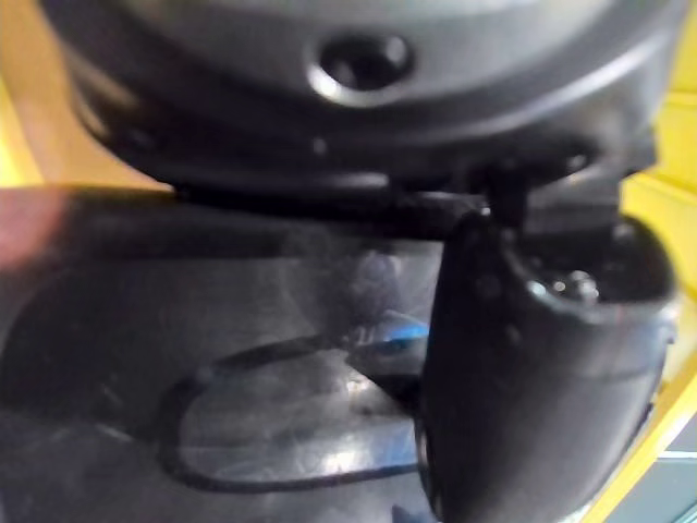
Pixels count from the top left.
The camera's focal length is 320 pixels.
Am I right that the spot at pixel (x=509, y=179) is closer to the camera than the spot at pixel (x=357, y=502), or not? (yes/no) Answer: Yes.
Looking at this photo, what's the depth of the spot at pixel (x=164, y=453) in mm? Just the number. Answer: 78
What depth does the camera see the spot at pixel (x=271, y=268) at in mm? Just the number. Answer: 70
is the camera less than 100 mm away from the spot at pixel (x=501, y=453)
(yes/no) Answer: Yes.
